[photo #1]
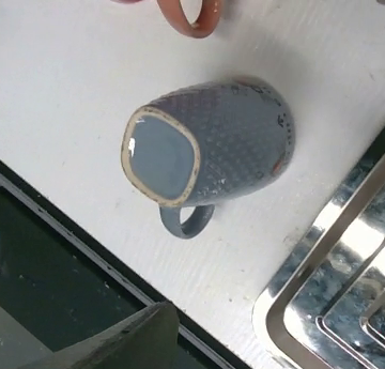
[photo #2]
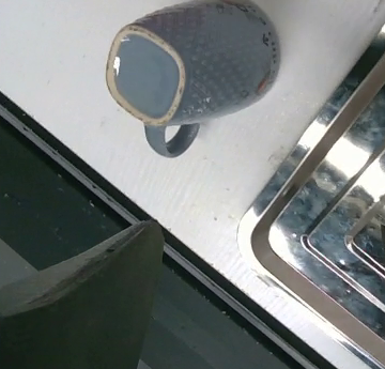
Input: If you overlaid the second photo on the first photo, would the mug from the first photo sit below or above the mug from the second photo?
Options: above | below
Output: below
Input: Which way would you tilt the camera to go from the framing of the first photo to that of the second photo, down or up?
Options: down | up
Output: down
